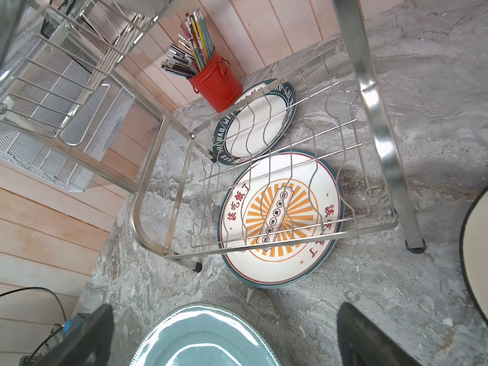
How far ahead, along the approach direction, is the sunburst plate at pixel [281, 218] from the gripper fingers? 0.221 m
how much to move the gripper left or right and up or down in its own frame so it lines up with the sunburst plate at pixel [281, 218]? Right by 0.088 m and down by 0.107 m
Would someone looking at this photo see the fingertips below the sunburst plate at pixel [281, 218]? Yes
